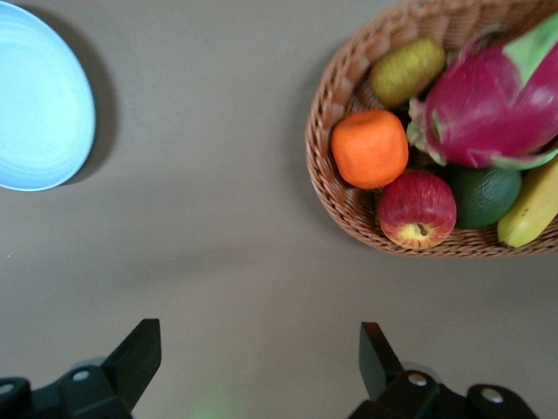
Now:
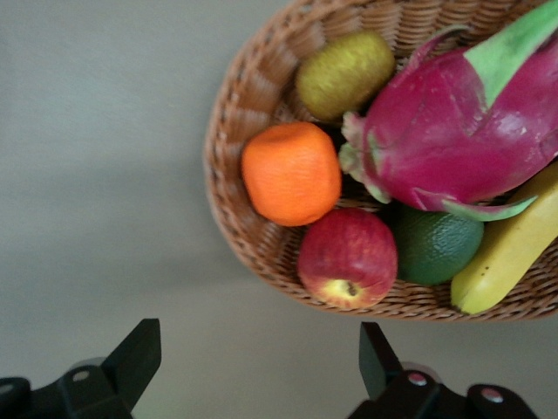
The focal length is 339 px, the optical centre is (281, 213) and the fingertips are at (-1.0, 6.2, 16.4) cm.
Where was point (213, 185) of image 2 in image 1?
[313, 161]
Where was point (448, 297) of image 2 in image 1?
[495, 238]
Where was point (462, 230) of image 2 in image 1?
[505, 181]
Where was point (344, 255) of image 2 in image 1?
[419, 203]
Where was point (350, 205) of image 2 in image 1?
[413, 171]
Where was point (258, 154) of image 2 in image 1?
[348, 134]
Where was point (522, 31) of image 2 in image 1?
[547, 28]
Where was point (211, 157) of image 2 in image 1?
[311, 140]
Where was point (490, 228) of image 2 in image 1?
[527, 178]
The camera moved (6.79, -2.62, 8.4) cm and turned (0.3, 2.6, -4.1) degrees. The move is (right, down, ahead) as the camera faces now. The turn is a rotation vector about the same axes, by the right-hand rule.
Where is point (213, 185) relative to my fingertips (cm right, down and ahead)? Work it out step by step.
Match in image 1: (313, 161)
Lens distortion: small
With the camera's turn undone = (313, 161) rotated by (-0.3, -2.6, 4.1) degrees = (301, 165)
Shift in x = 301 - 213 = 88 px
Pixels from centre = 301 - 281 = 20 px
Depth = (focal length * move right - pixels from centre * move ahead) / shift = (339 * 6.79 - 20 * 8.4) / 88 = (2301.81 - 168) / 88 = 2133.81 / 88 = 24.2 cm
Right of the camera = (x - centre x) * depth / focal length = (213 - 281) * 24.2 / 339 = -4.9 cm
Down from the camera = (y - centre y) * depth / focal length = (185 - 213) * 24.2 / 339 = -2.0 cm
From the fingertips = (right, down, depth) - fingertips = (-4.9, -2.0, 24.2) - (-1.0, 6.2, 16.4) = (-3.9, -8.2, 7.8) cm
Is that point where the fingertips would close? no
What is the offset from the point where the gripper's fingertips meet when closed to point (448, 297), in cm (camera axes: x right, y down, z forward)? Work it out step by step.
Match in image 1: (495, 238)
Lens distortion: small
With the camera's turn undone = (495, 238) rotated by (-0.3, -2.6, 4.1) degrees = (472, 253)
Shift in y = 253 - 297 = -44 px
Pixels from centre = 253 - 213 = 40 px
Depth = (focal length * move down - pixels from centre * move ahead) / shift = (339 * (-2.62) - 40 * 8.4) / (-44) = (-888.18 - 336) / (-44) = -1224.18 / (-44) = 27.8 cm
Right of the camera ~ 13.8 cm
Down from the camera ~ 6.9 cm
From the fingertips = (right, down, depth) - fingertips = (13.8, 6.9, 27.8) - (-1.0, 6.2, 16.4) = (14.8, 0.7, 11.4) cm
Is that point where the fingertips would close? no
